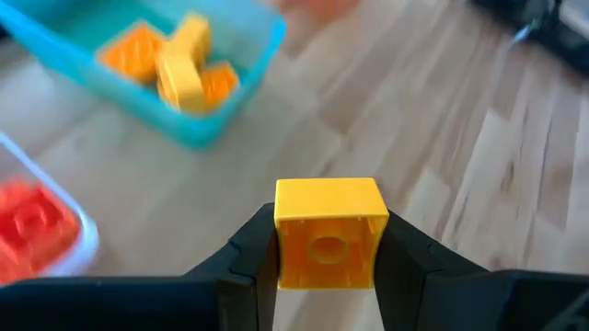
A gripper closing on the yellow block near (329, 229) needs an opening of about 3.0 centimetres.
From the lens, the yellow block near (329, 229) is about 8.5 centimetres away.
